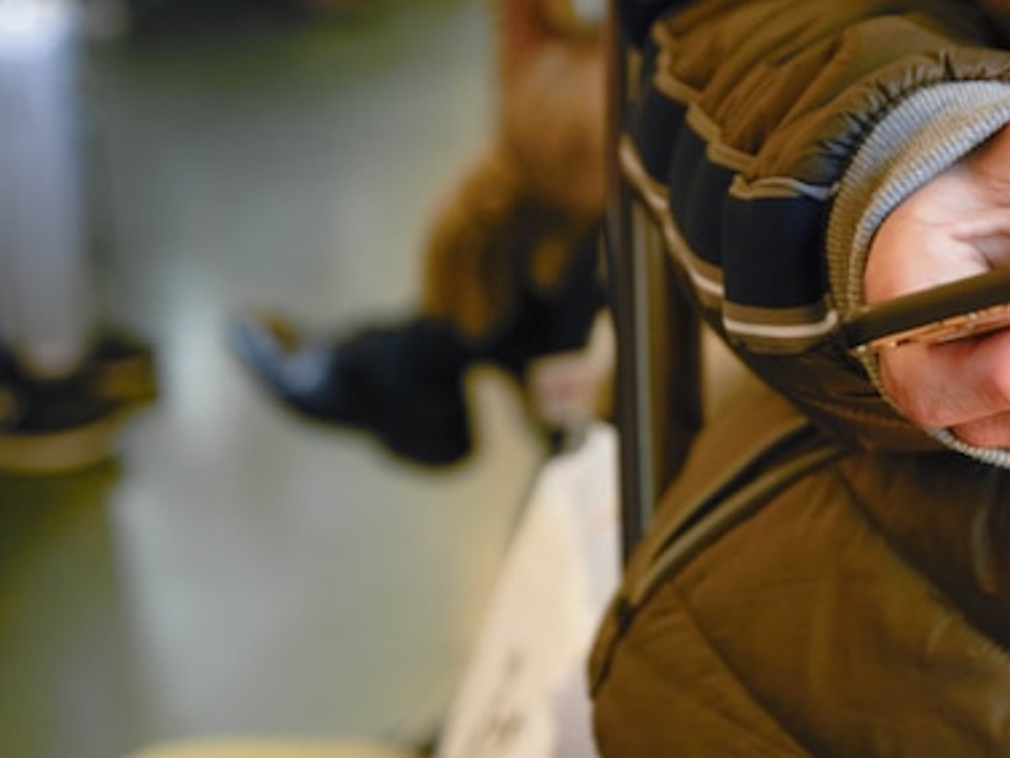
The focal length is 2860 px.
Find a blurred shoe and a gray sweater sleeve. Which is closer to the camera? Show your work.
Blurred shoe: pixel (368, 381), depth ≈ 284.4 cm
Gray sweater sleeve: pixel (914, 167), depth ≈ 91.5 cm
Compare the depths: 91.5 < 284.4
Closer to the camera: gray sweater sleeve
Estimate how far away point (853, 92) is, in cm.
94.7
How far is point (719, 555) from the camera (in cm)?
108.1
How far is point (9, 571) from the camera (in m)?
3.05
